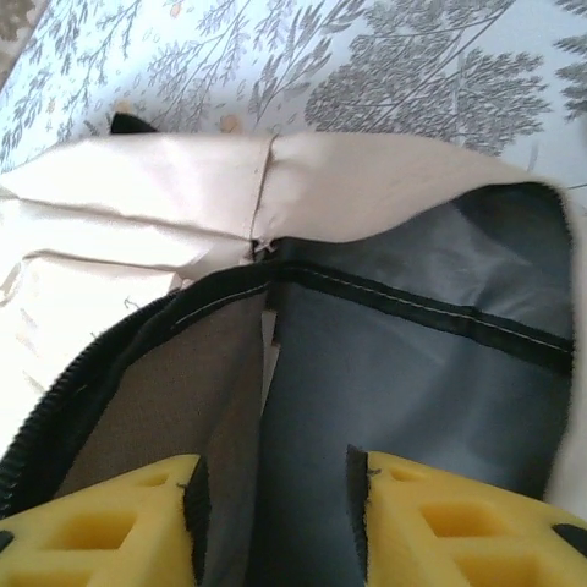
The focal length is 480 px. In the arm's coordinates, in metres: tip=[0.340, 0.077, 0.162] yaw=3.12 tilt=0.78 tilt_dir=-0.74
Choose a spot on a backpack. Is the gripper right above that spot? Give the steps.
Backpack: pixel (124, 234)
Spot straight below the gripper: (464, 385)
Error right in the image: about -0.150 m
Error up in the image: about 0.073 m
Image right, in the arm's axes = (cos(yaw), sin(yaw)) = (cos(3.12), sin(3.12)) = (-1.000, 0.022)
Image up, in the arm's axes = (-sin(yaw), cos(yaw)) = (-0.022, -1.000)
Move = error right * image right + error up * image up = -0.150 * (-1.000, 0.022) + 0.073 * (-0.022, -1.000) = (0.148, -0.076) m
Target = tip + move = (0.340, 0.077) + (0.148, -0.076) = (0.488, 0.001) m
Distance to move = sqrt(0.148^2 + (-0.076)^2) = 0.166 m
Lined up (within 0.02 m)? 0.166 >= 0.02, so no
